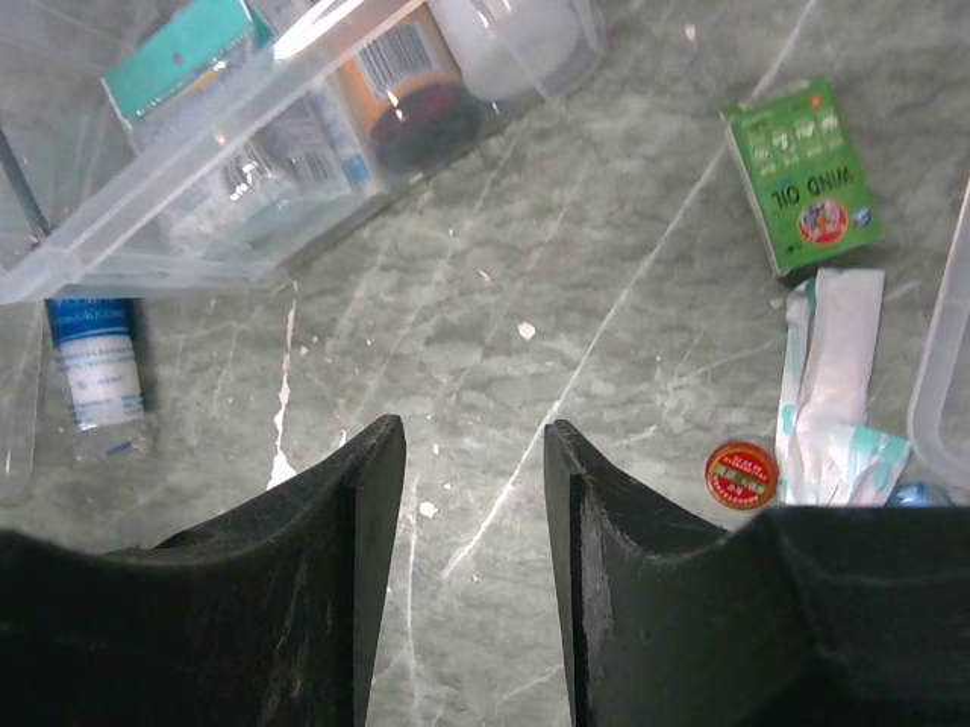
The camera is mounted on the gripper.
<question>Should the TCP slide left or right to align with the small red round tin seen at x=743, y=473?</question>
<answer>Right</answer>
<question>The gripper must shift which way to line up with the green Wind Oil box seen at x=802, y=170, left or right?</question>
<answer>Right</answer>
<question>Given the gripper's current pointing direction, how far ahead of the fingertips is the small red round tin?</question>
<answer>2.8 cm</answer>
<question>How far is the green Wind Oil box beyond where the jaws currently end, along the gripper axis?</question>
<answer>9.3 cm</answer>
